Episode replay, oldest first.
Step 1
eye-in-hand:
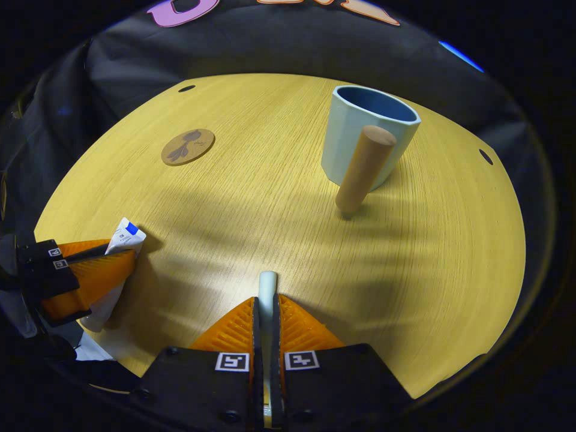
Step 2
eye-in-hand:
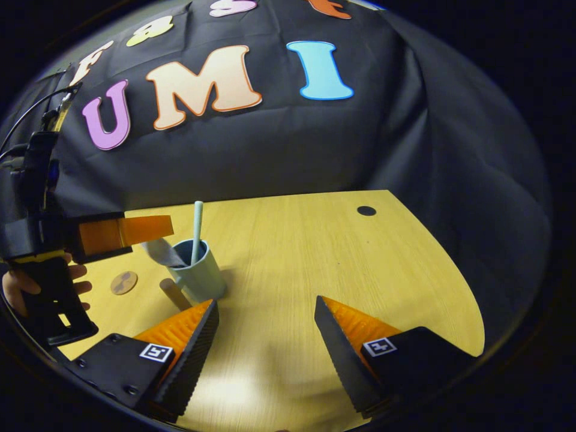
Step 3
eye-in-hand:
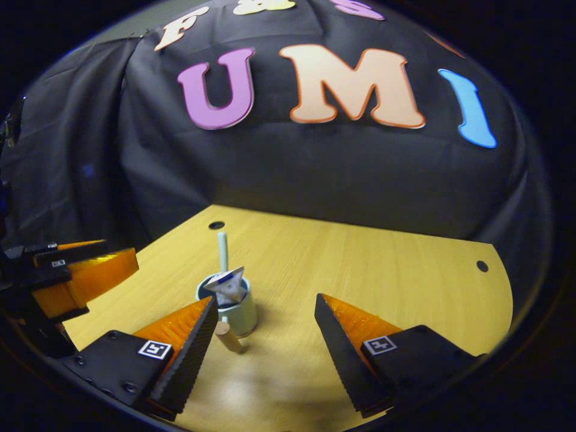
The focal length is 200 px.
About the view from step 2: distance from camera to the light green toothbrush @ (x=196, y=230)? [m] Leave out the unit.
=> 0.28
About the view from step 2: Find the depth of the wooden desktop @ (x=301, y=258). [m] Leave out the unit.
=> 0.37
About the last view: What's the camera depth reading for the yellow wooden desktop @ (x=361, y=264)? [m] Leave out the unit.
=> 0.43
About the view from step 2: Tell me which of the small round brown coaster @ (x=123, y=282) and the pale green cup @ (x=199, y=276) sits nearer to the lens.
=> pale green cup
